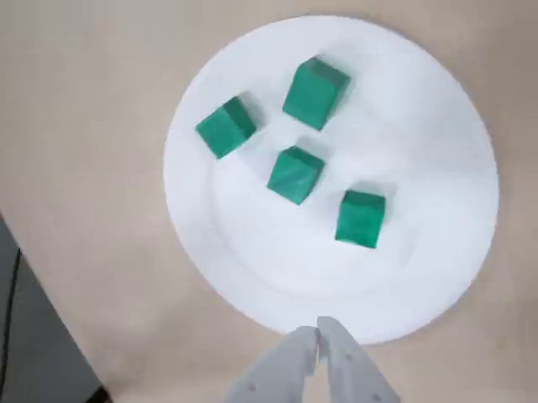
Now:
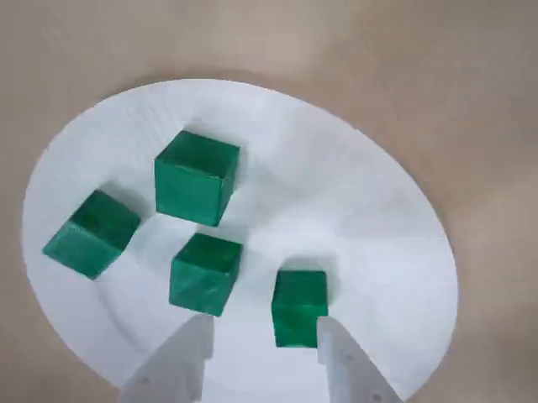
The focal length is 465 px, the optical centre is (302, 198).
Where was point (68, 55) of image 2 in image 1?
out of view
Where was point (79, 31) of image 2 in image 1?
out of view
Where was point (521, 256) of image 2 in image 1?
out of view
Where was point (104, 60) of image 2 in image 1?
out of view
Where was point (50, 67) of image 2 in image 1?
out of view
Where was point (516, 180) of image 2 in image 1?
out of view
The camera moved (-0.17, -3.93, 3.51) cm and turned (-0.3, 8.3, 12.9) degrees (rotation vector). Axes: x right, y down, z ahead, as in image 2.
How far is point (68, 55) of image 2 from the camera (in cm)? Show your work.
Match in image 1: out of view, so can't triangulate
Depth ≈ 12.5 cm
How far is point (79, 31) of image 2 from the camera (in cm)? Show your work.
Match in image 1: out of view, so can't triangulate
Depth ≈ 12.2 cm
